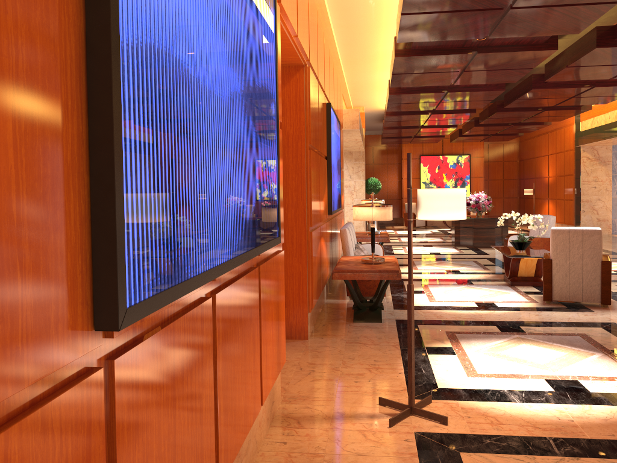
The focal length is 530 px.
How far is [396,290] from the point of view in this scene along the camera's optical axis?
7643mm

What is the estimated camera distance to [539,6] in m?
5.48

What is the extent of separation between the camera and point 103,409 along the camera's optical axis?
119 cm

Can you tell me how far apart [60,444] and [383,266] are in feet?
16.4

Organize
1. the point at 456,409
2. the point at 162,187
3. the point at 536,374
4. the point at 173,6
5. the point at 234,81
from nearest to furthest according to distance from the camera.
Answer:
the point at 162,187
the point at 173,6
the point at 234,81
the point at 456,409
the point at 536,374

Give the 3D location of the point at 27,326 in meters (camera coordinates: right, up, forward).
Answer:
(-0.49, -0.20, 0.93)

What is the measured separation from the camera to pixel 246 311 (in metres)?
2.50

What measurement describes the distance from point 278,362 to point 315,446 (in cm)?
54

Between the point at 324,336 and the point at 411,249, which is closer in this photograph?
the point at 411,249

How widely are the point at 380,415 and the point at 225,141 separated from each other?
2.22 m

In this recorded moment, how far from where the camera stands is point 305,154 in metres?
5.14

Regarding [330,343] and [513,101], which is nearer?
[330,343]

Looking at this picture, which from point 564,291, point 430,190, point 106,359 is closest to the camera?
point 106,359

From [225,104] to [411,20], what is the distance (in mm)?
4407

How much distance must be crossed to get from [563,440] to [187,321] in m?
2.43

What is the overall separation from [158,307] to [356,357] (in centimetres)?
350

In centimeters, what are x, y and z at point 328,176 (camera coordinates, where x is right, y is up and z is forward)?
(26, 43, 694)

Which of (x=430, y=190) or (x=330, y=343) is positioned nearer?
(x=430, y=190)

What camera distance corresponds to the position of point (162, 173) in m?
1.40

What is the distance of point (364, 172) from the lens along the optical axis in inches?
680

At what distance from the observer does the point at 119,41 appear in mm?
1153

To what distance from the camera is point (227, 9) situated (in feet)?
6.70

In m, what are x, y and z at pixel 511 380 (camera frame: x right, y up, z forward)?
(1.51, -1.27, 3.97)
